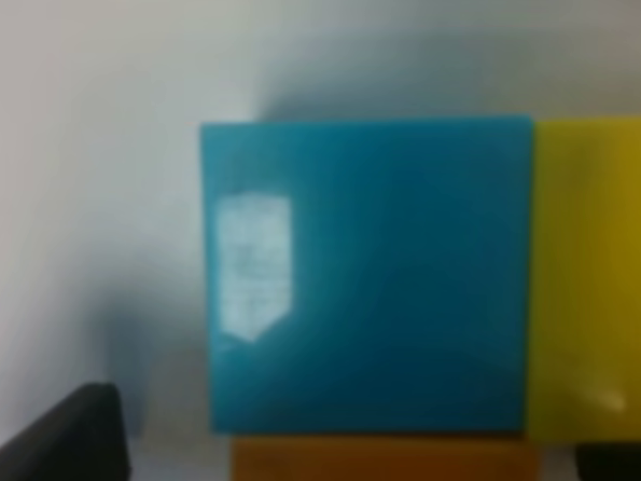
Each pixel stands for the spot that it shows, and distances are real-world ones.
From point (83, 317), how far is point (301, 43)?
6.8 centimetres

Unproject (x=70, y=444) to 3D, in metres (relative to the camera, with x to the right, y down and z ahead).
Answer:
(-0.042, 0.034, 0.112)

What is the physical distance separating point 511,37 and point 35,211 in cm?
9.6

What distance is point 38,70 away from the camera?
12.5 centimetres

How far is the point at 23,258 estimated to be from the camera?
128 millimetres

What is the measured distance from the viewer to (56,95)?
4.93 inches

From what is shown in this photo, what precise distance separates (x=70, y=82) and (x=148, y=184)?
0.078ft

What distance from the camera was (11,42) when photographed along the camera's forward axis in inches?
4.89

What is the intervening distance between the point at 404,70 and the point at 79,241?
70 millimetres

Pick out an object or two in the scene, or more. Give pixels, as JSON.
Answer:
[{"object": "yellow block", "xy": [601, 276]}, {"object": "blue block", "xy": [368, 273]}]

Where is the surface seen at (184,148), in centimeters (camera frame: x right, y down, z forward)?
(-2.6, -1.7, 12.5)

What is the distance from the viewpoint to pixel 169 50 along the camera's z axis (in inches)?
4.91

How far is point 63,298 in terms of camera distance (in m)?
0.129

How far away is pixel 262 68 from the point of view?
0.126m

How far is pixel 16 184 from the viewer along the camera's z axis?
0.127 meters
